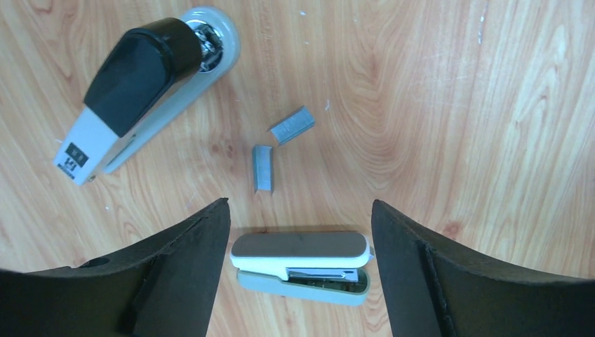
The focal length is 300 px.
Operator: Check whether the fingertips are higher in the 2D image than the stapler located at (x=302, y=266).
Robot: yes
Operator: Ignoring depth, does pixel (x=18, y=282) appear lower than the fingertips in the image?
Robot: yes
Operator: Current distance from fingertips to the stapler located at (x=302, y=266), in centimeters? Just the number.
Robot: 8.3
